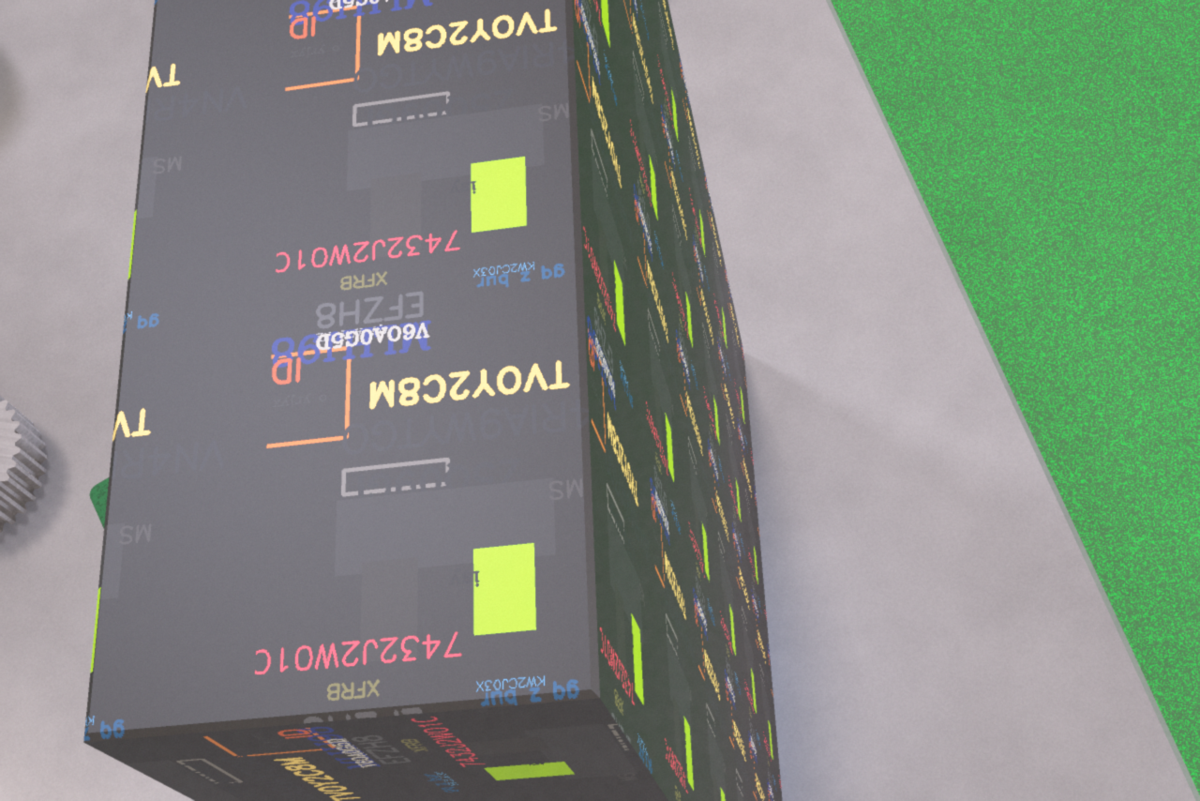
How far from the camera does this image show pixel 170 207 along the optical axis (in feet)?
0.690

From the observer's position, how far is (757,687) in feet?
1.383

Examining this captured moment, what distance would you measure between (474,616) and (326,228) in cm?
5.5

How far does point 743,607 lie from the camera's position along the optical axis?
1.333ft

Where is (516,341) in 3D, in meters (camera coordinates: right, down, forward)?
(-0.010, -0.007, 0.193)

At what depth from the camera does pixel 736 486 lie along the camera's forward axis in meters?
0.429

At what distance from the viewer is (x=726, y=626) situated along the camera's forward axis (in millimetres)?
347

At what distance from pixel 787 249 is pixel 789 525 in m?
0.098

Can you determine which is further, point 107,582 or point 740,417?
point 740,417

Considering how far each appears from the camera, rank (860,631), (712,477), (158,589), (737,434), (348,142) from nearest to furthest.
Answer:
(158,589), (348,142), (712,477), (737,434), (860,631)

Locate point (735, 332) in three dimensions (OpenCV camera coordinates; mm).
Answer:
(41, -21, 503)

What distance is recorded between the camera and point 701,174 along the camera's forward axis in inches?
16.87

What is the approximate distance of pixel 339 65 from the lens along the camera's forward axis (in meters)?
0.215

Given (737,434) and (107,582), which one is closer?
(107,582)

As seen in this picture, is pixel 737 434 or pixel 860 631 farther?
pixel 860 631

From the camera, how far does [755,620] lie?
17.48 inches

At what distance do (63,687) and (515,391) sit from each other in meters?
0.389

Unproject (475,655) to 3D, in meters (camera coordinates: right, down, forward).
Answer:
(-0.013, 0.027, 0.178)

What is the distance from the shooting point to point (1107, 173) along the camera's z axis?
56.01 inches

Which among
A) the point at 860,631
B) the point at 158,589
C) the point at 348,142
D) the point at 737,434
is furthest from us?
the point at 860,631

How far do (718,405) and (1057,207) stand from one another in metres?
1.095

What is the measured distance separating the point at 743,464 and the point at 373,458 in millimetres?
289

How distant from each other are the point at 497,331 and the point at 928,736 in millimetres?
320
